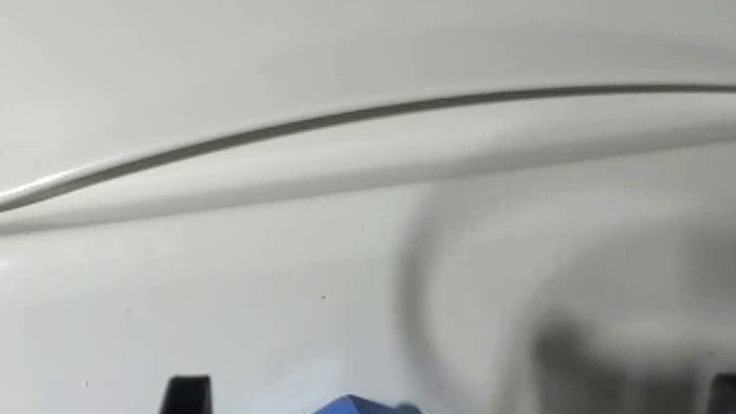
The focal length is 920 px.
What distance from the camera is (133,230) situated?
354 millimetres

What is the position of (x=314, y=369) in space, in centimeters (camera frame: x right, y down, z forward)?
(-2.2, 6.7, 37.4)

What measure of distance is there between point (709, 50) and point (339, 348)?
18.9cm

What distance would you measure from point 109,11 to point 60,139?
5.7 cm

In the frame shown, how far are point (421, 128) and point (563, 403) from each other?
13.4cm

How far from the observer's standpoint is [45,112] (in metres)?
0.363

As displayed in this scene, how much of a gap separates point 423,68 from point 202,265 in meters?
0.117

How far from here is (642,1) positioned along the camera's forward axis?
0.390 meters

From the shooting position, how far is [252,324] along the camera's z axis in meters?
0.364

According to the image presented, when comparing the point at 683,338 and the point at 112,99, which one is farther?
the point at 683,338

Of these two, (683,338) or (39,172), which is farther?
(683,338)

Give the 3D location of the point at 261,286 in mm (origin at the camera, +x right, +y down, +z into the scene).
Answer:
(-43, 32, 361)

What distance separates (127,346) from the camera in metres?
0.360

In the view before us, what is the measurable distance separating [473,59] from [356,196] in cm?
7.3

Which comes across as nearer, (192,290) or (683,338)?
(192,290)

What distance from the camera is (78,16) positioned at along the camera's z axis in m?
0.375

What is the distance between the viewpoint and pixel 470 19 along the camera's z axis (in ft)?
1.255

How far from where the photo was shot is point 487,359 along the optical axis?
386 millimetres

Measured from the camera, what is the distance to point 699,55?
0.386 m

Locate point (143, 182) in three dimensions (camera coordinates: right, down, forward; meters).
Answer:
(-0.088, -0.010, 0.358)

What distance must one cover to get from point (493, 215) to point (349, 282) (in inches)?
2.48
